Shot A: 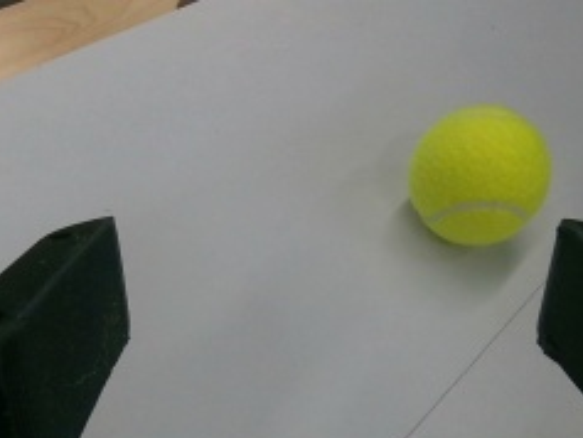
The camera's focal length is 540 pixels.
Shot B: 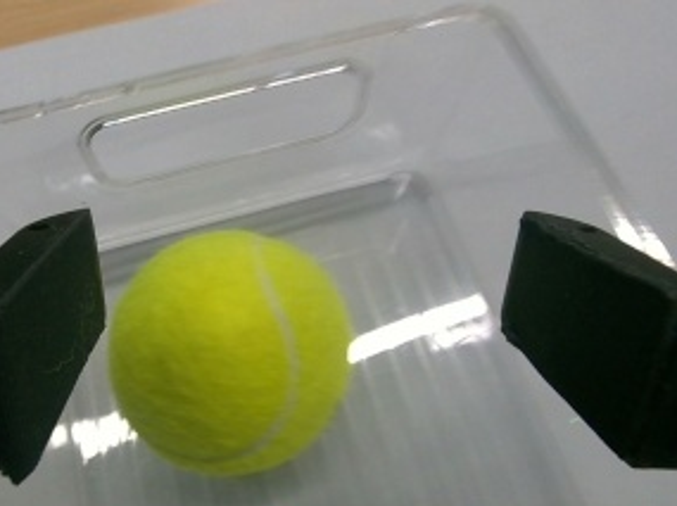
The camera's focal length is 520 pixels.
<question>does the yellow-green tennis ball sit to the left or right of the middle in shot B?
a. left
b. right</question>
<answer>a. left</answer>
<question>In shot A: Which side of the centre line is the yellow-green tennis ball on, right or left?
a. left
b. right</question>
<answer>b. right</answer>
